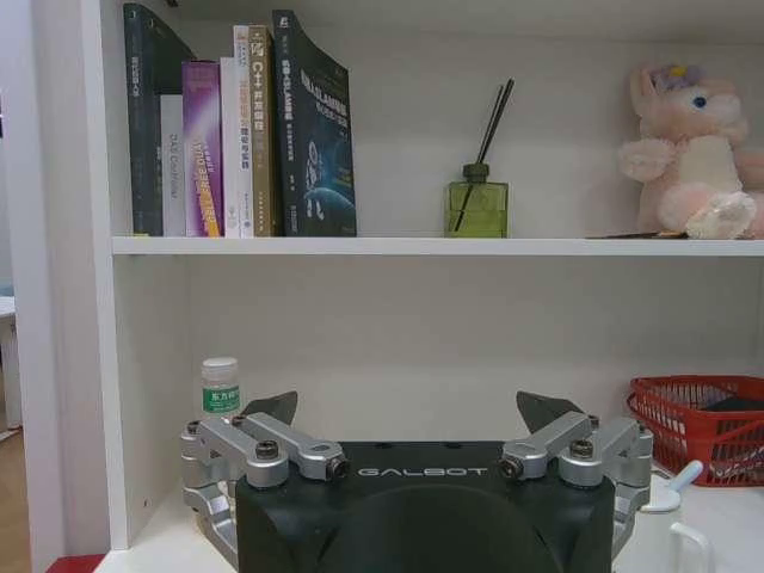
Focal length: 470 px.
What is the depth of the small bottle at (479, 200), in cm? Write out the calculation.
Physical size ≈ 9.3 cm
Opposite edges: (447, 200), (507, 200)
Apparent size = 507 - 447 = 60 px
Distance from the camera = focal length × physical size / apparent size = 470 × 9.3 / 60 = 72.8 cm
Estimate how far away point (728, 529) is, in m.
0.562
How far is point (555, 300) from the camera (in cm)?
78.1
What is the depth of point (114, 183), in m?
0.493
